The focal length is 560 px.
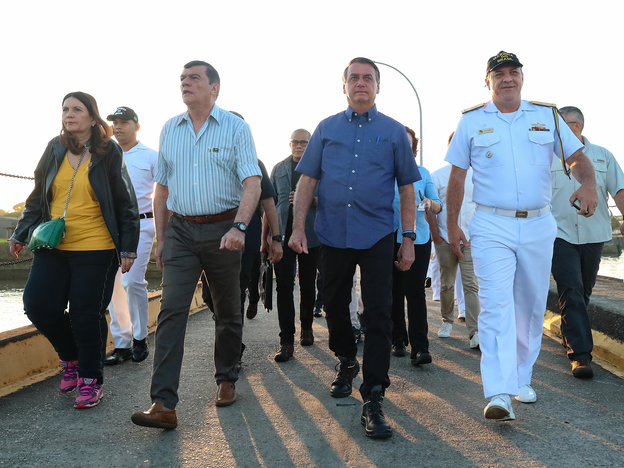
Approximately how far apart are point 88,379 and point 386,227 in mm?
2309

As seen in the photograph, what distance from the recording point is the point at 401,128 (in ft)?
12.5

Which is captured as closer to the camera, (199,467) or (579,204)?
(199,467)

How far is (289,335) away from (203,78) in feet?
8.95

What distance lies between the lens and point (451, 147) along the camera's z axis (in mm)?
3859

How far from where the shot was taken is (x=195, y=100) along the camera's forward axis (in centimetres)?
384

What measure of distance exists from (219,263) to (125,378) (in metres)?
1.61

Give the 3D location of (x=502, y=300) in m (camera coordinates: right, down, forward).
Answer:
(1.23, 0.43, 3.57)

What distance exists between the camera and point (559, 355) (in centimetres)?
534

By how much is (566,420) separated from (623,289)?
18.0ft

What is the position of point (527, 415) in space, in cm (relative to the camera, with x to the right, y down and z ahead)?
(137, 115, 351)

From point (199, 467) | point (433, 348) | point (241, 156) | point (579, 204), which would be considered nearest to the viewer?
point (199, 467)

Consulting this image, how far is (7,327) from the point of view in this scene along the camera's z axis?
11139mm

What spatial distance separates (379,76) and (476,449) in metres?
2.53

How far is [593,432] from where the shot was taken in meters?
3.15

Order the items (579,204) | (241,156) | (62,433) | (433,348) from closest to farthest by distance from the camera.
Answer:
(62,433) → (241,156) → (579,204) → (433,348)

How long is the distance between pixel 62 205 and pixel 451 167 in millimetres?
2823

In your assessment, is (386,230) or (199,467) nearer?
(199,467)

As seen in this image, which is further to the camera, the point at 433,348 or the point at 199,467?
the point at 433,348

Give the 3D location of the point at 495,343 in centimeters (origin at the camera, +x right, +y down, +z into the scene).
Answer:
(117, 69, 351)

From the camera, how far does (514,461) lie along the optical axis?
2.74 metres

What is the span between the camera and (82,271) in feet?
13.0

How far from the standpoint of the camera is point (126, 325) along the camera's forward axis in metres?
5.33
